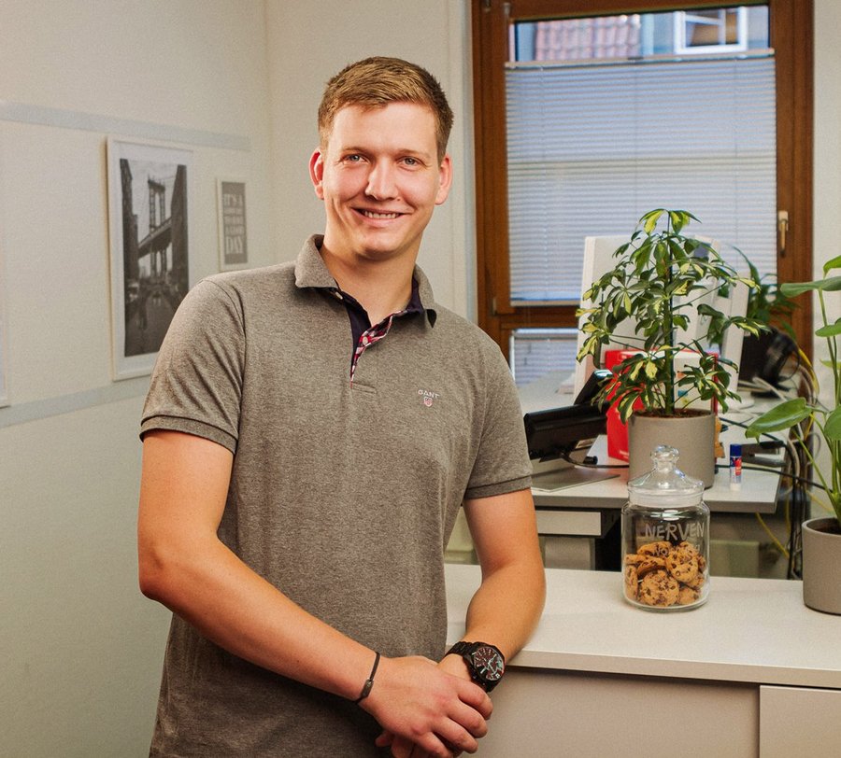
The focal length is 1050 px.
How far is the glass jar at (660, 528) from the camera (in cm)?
160.6
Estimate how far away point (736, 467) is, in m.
2.316
